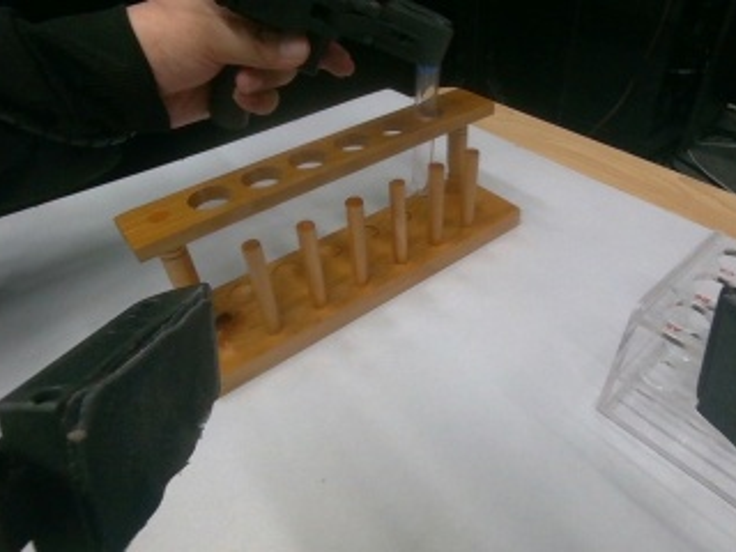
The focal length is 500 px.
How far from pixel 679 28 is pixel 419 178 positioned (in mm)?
1309

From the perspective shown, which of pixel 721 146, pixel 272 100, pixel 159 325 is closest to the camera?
pixel 159 325

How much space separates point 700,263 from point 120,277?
0.353 metres

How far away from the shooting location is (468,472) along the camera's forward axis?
226 millimetres

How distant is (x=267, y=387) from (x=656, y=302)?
0.196 m

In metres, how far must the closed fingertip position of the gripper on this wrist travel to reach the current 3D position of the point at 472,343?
0.181

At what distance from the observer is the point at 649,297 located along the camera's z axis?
19.8 cm

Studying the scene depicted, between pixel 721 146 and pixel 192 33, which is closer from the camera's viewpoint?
pixel 192 33

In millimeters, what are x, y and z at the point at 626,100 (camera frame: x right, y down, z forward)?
(743, -506, 1374)

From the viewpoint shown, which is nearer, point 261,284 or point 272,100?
point 261,284

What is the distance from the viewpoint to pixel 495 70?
152.4cm

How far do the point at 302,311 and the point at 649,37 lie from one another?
53.96 inches

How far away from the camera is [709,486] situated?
208mm

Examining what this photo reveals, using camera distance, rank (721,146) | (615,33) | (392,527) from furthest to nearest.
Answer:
(721,146) > (615,33) > (392,527)

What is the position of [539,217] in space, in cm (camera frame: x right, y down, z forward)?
(13.1, -4.5, 37.1)

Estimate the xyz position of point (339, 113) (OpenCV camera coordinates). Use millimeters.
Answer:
(-30, -175, 543)

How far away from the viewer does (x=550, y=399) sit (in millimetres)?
251

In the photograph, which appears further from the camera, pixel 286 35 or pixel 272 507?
pixel 286 35

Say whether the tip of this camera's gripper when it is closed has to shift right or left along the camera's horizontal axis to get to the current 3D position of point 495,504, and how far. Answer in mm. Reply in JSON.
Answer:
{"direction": "right", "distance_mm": 38}

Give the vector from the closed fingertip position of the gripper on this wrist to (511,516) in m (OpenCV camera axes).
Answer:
(0.044, 0.097, 0.098)

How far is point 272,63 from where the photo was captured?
278mm

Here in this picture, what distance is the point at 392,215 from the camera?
0.296 metres

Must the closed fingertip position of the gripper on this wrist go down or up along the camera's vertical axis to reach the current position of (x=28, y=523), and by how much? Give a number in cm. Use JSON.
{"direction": "down", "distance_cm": 2.2}

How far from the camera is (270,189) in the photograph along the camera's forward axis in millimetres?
265

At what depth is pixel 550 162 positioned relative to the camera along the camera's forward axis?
43.2 centimetres

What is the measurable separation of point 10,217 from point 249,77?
0.905ft

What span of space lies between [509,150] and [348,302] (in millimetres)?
250
